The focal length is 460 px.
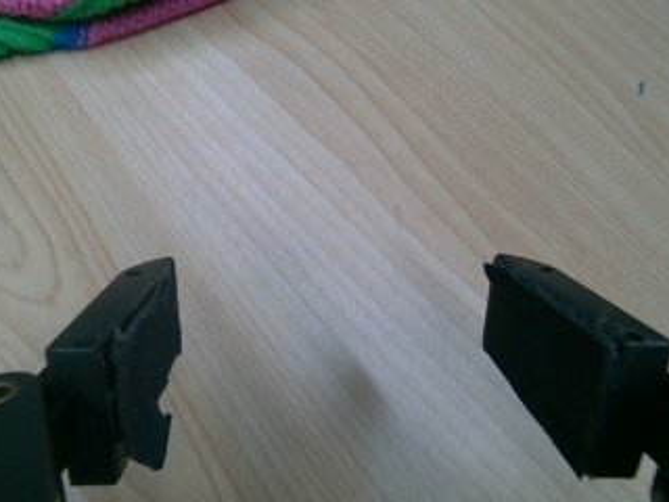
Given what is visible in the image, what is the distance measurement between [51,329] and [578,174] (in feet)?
0.64

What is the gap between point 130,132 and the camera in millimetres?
143

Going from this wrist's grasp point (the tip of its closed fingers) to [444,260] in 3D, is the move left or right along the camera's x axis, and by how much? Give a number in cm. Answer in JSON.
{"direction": "right", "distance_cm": 3.7}

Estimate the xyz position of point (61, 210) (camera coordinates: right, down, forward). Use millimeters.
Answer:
(-81, -12, 128)

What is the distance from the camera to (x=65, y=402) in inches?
2.34

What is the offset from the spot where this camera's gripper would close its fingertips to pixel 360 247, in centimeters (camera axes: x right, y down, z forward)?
(0.9, -0.7, 3.6)

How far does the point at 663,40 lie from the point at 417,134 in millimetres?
165

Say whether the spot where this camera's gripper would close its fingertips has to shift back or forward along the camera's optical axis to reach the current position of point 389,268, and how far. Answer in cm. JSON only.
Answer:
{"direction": "forward", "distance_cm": 3.6}

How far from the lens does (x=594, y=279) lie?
6.70 inches

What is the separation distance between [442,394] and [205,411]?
0.224ft

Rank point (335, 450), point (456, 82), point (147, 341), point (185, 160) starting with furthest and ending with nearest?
point (456, 82), point (185, 160), point (335, 450), point (147, 341)

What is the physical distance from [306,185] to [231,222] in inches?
1.15

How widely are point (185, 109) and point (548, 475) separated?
161 millimetres

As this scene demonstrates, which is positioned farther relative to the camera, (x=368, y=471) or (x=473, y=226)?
(x=473, y=226)

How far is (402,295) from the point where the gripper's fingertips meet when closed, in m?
0.04

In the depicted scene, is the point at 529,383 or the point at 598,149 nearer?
the point at 529,383

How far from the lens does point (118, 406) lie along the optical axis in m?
0.06

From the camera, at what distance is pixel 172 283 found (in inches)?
3.36

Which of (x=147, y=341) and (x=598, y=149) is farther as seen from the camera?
(x=598, y=149)

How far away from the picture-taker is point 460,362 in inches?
5.61

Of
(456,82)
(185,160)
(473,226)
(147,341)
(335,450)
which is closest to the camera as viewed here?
(147,341)

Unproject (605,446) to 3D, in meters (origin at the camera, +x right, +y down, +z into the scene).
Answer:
(0.040, 0.029, 0.071)

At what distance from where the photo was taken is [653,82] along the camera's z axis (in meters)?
0.23

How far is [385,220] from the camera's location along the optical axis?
0.16 meters

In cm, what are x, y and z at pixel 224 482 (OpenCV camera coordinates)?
(-2.8, 5.9, 11.3)

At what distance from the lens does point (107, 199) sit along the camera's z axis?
0.436 ft

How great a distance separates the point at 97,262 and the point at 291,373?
6.4 cm
